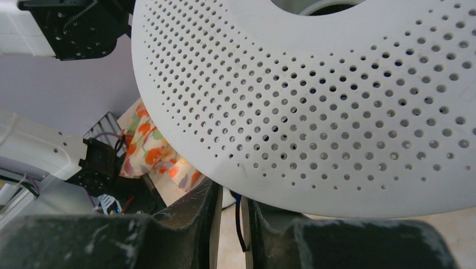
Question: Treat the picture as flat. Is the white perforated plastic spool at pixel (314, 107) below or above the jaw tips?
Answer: above

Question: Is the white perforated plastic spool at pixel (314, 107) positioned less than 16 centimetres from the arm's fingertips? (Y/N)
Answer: Y

